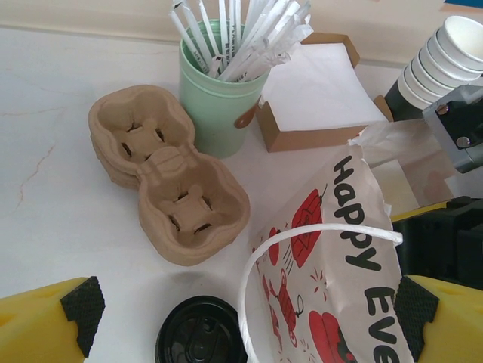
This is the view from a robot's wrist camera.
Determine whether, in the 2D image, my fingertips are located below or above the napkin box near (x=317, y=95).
below
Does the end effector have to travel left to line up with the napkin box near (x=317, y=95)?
no
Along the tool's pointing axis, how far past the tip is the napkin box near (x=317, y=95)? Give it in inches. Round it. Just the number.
17
